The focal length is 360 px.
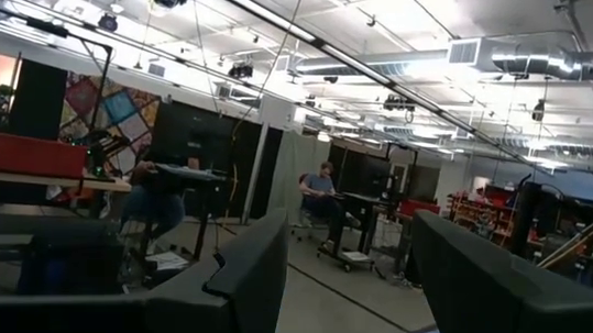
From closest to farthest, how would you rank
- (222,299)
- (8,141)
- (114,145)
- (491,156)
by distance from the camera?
1. (222,299)
2. (8,141)
3. (114,145)
4. (491,156)

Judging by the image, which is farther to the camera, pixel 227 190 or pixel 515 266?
pixel 227 190

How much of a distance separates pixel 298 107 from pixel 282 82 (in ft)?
1.612

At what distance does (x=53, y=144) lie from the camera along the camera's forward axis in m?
2.356

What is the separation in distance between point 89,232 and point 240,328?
2856mm

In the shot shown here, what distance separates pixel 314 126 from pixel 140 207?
350.3 cm

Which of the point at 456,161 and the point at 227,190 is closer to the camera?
the point at 227,190

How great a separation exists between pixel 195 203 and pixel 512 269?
138.36 inches

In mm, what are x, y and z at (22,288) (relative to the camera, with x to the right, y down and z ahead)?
(-1648, 736, 2247)

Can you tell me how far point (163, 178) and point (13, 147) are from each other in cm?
117.2

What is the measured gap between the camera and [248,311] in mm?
67

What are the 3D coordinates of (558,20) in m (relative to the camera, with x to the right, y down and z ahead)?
(2.353, -1.316, 3.009)

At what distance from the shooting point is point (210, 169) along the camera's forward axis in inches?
135.64

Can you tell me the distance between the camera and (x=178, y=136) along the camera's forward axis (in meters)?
3.310

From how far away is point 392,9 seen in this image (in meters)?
3.594

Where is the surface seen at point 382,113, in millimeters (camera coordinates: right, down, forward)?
(1409, -866, 5751)

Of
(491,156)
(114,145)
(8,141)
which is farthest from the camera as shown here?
(491,156)

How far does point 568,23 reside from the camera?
300.6 cm

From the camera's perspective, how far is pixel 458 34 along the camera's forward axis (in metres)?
3.699

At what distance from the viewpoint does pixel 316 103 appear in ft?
19.915

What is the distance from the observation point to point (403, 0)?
133.58 inches

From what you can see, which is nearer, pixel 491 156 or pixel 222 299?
pixel 222 299

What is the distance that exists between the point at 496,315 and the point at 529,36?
4.197 metres
